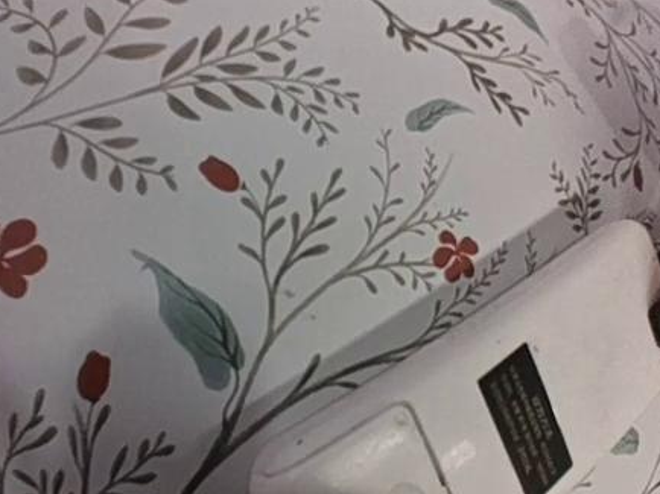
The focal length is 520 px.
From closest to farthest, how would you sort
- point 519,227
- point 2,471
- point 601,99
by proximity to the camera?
point 2,471 → point 519,227 → point 601,99

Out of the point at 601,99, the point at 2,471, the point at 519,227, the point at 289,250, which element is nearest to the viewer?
the point at 2,471

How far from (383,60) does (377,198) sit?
0.130 feet

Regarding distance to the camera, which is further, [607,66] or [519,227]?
[607,66]

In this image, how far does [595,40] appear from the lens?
18.2cm

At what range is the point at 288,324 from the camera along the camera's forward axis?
0.11 meters

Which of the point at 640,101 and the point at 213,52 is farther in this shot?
the point at 640,101

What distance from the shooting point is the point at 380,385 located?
0.10 m

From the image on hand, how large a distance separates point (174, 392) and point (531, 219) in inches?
4.28

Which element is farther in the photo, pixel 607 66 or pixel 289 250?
pixel 607 66

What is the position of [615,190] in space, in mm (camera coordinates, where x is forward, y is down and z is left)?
(167, -21, -102)

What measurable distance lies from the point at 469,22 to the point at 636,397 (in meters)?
0.12

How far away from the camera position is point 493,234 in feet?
0.45

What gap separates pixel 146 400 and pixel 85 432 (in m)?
0.01

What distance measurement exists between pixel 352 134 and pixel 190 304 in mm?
56

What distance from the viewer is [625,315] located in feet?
0.42

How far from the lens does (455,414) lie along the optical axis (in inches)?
4.03

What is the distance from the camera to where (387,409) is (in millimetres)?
98

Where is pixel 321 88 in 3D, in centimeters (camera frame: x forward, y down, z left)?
(12.3, -3.9, 0.2)

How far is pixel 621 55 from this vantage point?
0.620 ft

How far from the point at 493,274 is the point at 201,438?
8.5 cm

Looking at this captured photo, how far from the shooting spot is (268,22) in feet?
0.40

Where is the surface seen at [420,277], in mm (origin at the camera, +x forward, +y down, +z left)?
(125, 7, -22)
